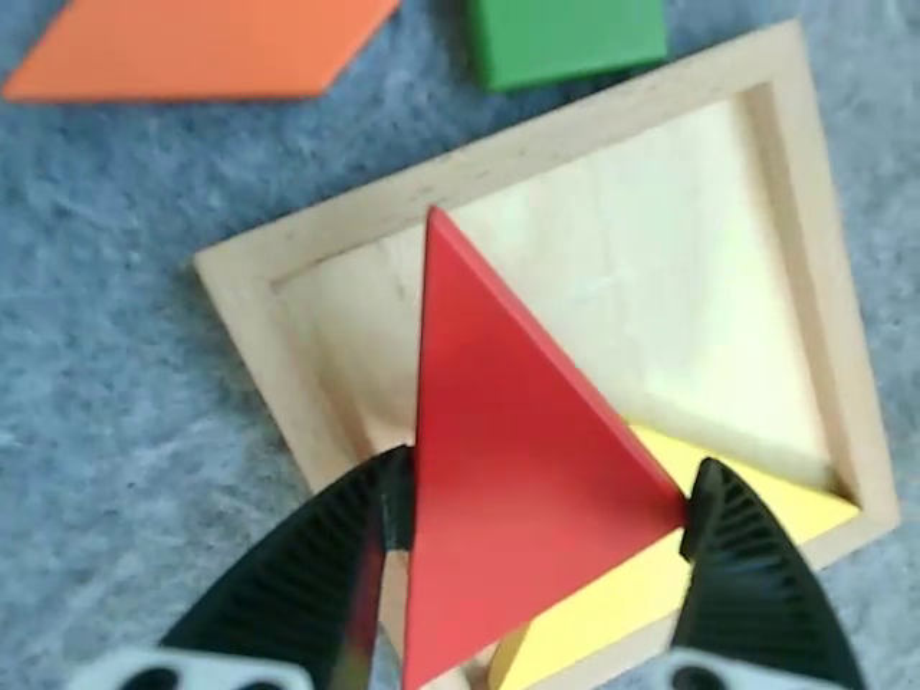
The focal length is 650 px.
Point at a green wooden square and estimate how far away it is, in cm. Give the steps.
Position in the image: (532, 42)
Opposite edges: (476, 45), (666, 45)
Apparent size = 666 - 476 = 190 px
Real size ~ 3.5 cm
Depth = focal length * real size / apparent size = 650 * 3.5 / 190 = 12.0 cm
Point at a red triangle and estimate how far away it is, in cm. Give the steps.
Position in the image: (541, 492)
Opposite edges: (417, 448), (655, 460)
Apparent size = sqrt((655 - 417)**2 + (460 - 448)**2) = 238 px
Real size ~ 3.8 cm
Depth = focal length * real size / apparent size = 650 * 3.8 / 238 = 10.4 cm
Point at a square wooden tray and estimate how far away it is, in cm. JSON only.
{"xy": [656, 214], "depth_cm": 13.3}
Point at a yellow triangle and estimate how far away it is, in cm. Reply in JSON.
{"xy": [640, 590], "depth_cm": 14.4}
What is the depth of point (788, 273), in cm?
14.1
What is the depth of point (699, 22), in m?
0.128
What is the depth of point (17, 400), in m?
0.114
